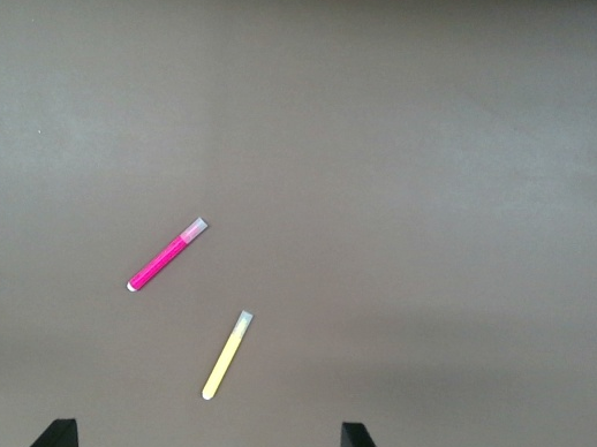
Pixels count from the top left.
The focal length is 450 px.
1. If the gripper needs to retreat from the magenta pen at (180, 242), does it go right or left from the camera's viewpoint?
Right.
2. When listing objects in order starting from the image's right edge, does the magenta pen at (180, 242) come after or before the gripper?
After.
